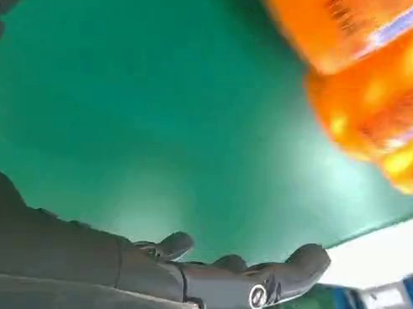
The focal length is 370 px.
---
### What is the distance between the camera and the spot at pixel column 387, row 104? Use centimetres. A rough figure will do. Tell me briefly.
21 cm or so.

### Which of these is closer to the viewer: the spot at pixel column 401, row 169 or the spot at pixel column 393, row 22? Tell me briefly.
That would be the spot at pixel column 393, row 22.

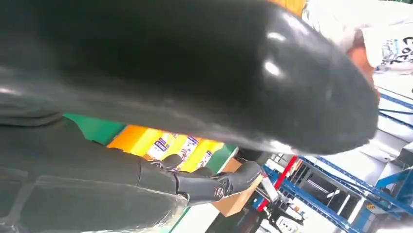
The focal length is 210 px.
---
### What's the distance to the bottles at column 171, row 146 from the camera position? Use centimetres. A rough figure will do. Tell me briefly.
Maybe 39 cm.

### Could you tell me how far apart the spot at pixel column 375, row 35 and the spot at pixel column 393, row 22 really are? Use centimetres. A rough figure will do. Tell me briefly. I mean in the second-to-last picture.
Close to 1 cm.

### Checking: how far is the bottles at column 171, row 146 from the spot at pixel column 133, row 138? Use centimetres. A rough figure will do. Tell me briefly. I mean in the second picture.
Roughly 9 cm.

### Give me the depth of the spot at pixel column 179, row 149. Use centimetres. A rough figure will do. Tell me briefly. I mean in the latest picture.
It's roughly 41 cm from the lens.

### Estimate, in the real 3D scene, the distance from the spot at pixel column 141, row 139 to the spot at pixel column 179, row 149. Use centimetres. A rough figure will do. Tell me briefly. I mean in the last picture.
11 cm or so.

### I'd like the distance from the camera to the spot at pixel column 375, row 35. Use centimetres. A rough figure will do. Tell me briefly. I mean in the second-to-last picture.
Around 16 cm.

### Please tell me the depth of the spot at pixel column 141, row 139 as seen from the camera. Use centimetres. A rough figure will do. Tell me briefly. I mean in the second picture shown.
I'd say 31 cm.

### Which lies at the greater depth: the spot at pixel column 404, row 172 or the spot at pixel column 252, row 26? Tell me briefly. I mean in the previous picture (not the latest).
Farther: the spot at pixel column 404, row 172

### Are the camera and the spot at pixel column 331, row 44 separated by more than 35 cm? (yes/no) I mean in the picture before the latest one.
No

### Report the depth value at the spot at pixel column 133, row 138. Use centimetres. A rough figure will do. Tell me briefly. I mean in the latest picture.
I'd estimate 31 cm.

